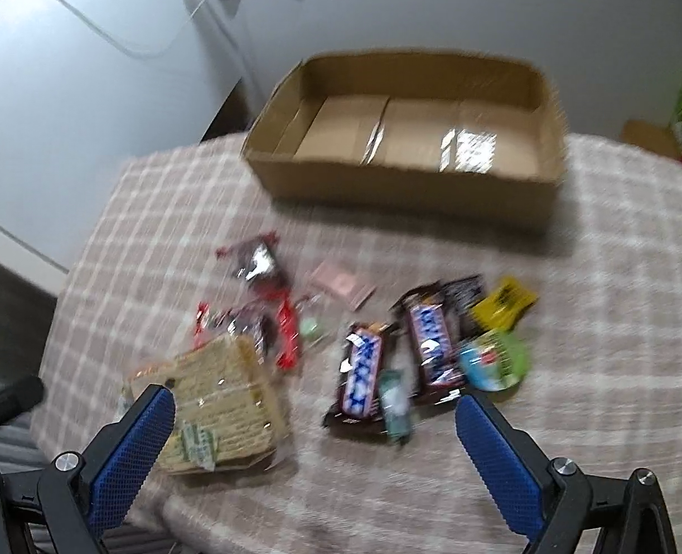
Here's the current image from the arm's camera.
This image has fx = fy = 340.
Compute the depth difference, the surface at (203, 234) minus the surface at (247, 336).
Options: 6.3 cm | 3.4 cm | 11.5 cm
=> 11.5 cm
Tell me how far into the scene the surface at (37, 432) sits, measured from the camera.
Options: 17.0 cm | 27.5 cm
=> 27.5 cm
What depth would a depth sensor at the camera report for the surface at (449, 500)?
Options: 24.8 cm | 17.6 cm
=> 17.6 cm
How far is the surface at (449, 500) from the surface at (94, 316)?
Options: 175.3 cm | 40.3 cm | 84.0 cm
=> 40.3 cm
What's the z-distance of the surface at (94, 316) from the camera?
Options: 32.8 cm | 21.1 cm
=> 32.8 cm
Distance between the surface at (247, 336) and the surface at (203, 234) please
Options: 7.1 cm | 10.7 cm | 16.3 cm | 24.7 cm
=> 16.3 cm
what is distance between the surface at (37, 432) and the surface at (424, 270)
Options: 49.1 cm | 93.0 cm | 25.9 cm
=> 49.1 cm
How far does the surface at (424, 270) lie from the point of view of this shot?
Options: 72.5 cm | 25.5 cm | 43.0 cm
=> 25.5 cm
